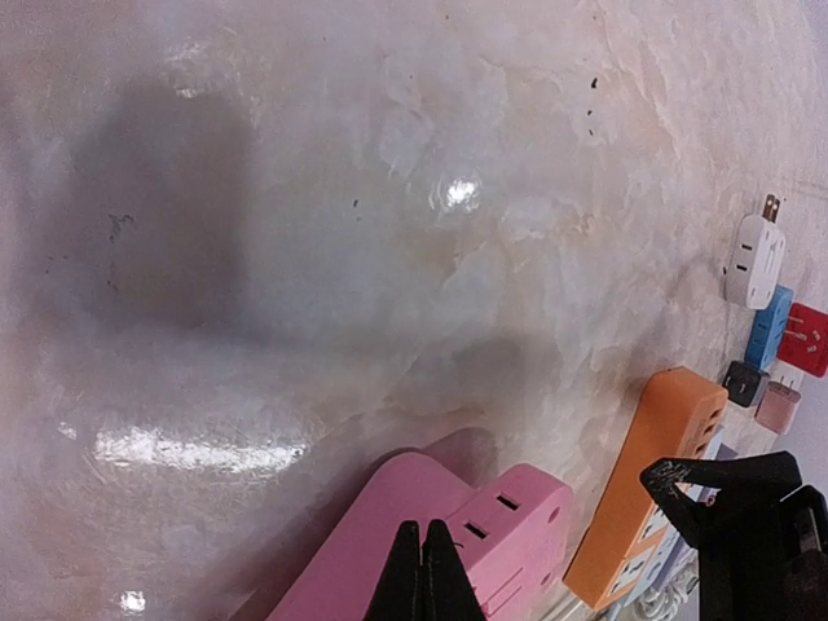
Prompt: How far would my fingertips travel in a straight line to get to the plug at (754, 268)? Give it in cm. Reply in plain English.
Response: Measured at the fingertips, my distance to the plug at (754, 268) is 24.5 cm.

Prompt: Along the gripper's pointing direction, how far is the fingertip plane from the socket at (682, 404)? Give it in cm. Reply in plain English.
Response: The approach-axis offset between the TCP and the socket at (682, 404) is 9.7 cm.

Prompt: Could you work out how far sideways the hand must move to line up with the socket at (682, 404)? Give it in cm. Reply in plain English.
Response: With respect to the gripper tips, the lateral displacement of the socket at (682, 404) is 13.5 cm to the right.

